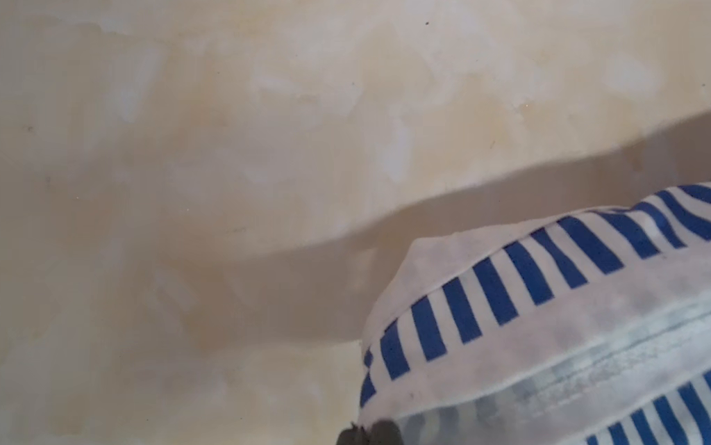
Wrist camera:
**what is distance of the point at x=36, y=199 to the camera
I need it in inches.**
5.6 inches

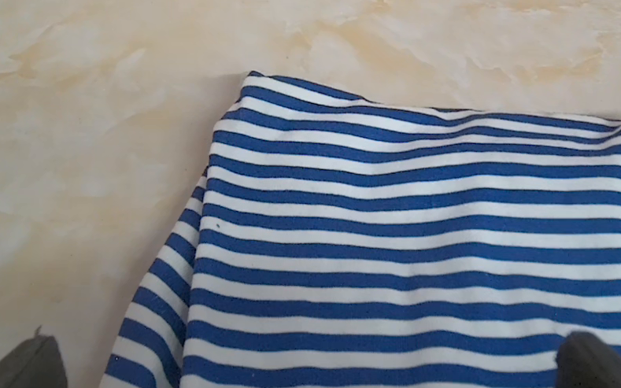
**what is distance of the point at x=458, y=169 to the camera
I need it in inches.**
8.8 inches

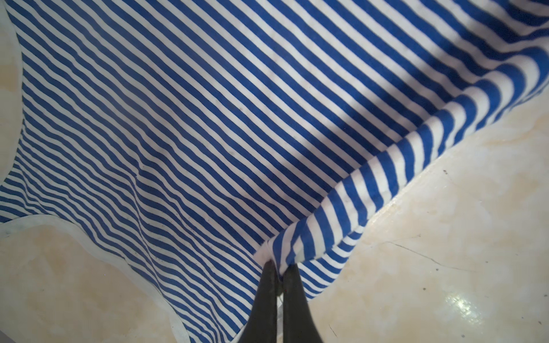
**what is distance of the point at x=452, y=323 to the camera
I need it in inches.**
5.7 inches

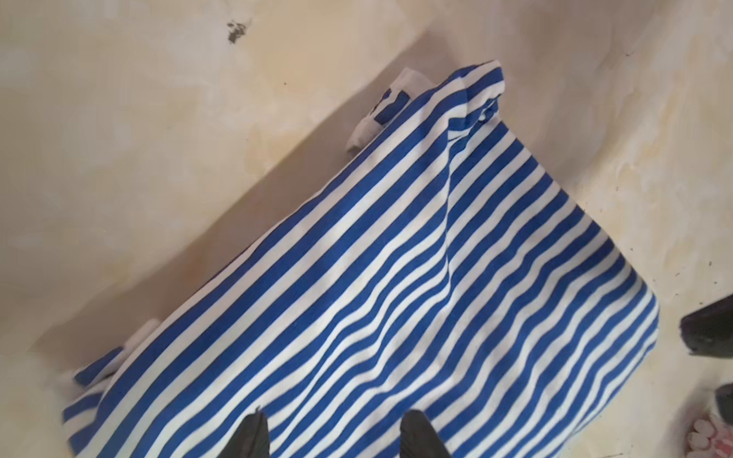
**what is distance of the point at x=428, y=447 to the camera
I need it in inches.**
3.2 inches

